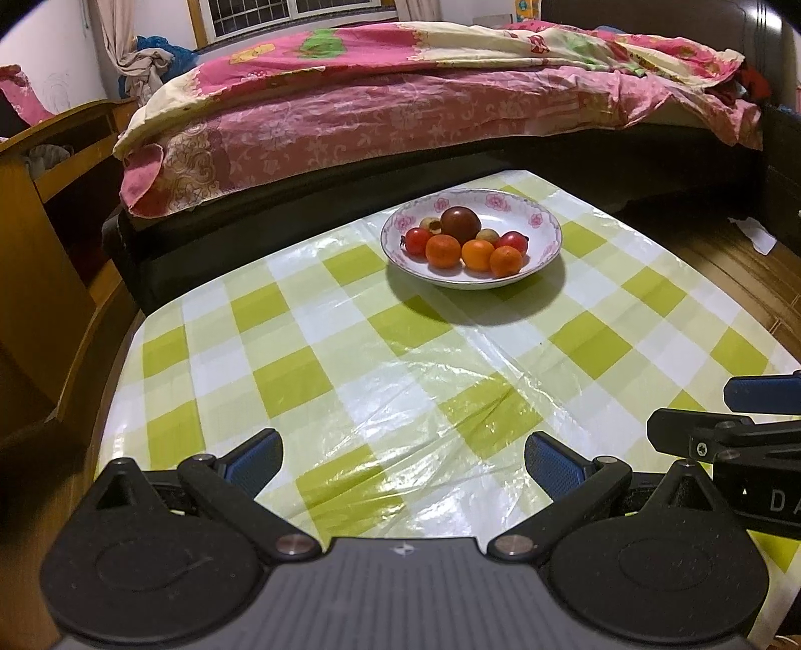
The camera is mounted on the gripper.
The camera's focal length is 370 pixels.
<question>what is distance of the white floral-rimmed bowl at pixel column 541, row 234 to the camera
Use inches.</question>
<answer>14 inches</answer>
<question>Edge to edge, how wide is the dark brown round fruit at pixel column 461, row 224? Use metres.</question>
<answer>0.04 metres</answer>
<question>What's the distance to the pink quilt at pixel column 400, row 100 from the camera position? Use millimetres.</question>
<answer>397 millimetres</answer>
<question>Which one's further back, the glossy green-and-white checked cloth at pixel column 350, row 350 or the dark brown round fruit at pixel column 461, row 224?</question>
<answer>The dark brown round fruit</answer>
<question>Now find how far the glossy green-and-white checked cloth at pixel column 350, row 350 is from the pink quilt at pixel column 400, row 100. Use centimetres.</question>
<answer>33 centimetres</answer>
